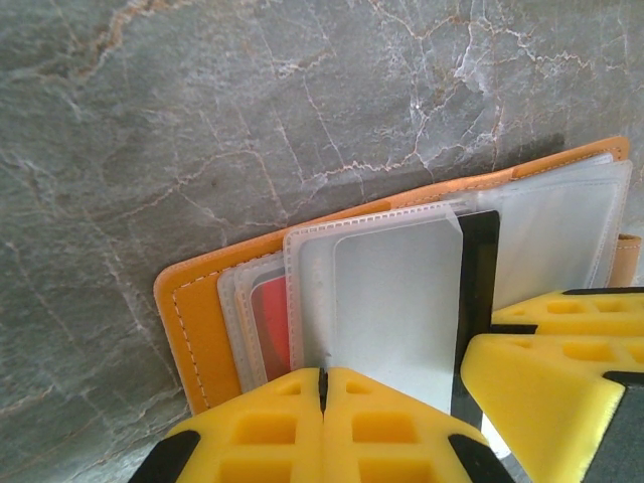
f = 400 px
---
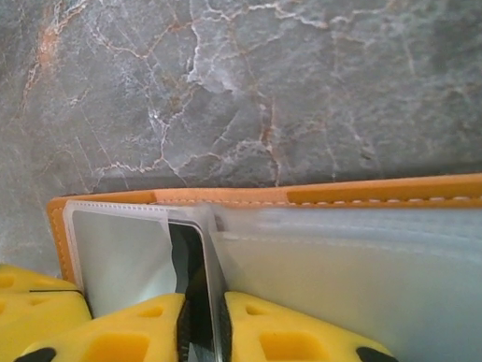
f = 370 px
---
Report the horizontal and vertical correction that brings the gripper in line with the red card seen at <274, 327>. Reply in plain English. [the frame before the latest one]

Needs 1.1 centimeters to the left and 1.7 centimeters up to point at the red card seen at <274, 327>.

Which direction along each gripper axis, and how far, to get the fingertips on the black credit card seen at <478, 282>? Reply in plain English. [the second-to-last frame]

4.4 centimeters to the right, 1.3 centimeters up and 2.7 centimeters forward in the gripper frame.

